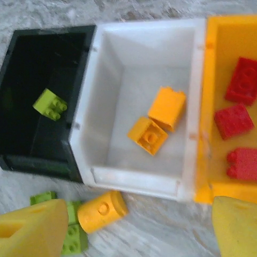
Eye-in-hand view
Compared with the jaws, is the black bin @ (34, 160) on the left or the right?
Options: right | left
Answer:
left
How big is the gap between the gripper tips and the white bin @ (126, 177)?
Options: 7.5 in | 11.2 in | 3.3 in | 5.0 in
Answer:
5.0 in
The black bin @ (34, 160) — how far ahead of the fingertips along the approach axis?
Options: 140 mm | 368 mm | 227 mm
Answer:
140 mm
